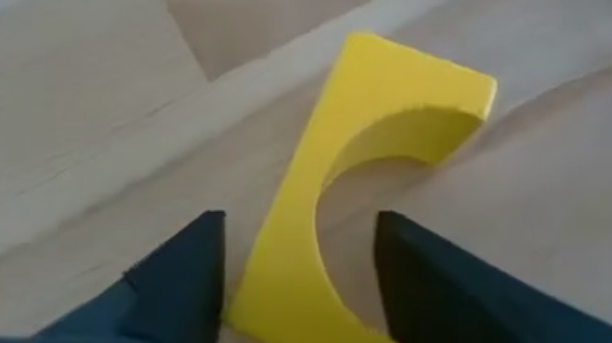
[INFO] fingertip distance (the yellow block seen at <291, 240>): 19 millimeters
